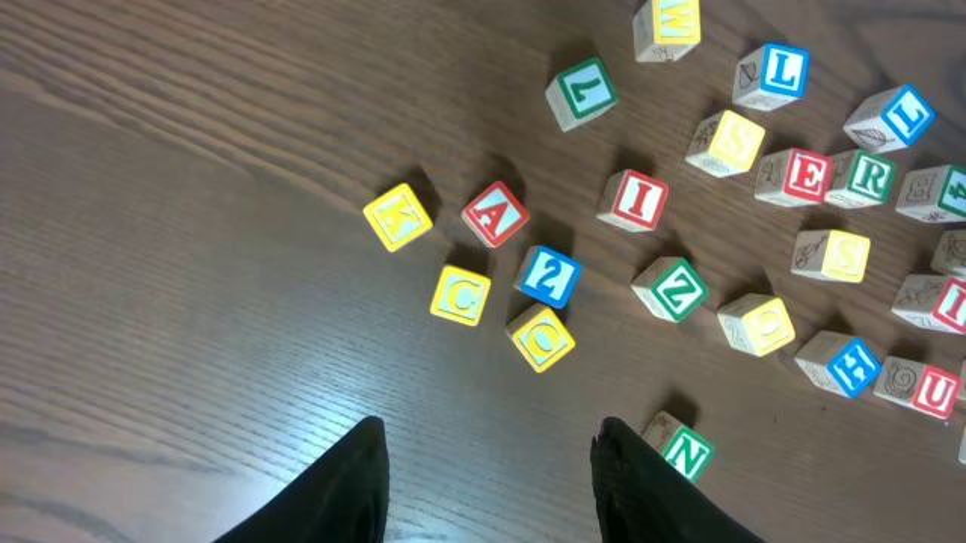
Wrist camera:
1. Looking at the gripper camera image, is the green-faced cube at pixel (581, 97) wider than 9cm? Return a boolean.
false
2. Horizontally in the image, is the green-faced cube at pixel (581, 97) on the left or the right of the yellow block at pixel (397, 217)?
right
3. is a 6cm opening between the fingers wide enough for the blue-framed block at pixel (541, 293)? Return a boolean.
true
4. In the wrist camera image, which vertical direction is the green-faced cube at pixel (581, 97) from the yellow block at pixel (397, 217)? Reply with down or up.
up
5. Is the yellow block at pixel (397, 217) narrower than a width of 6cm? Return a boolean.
true
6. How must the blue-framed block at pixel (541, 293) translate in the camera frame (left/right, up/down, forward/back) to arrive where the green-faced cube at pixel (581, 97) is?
right: 2.4cm, up: 11.7cm, back: 0.2cm
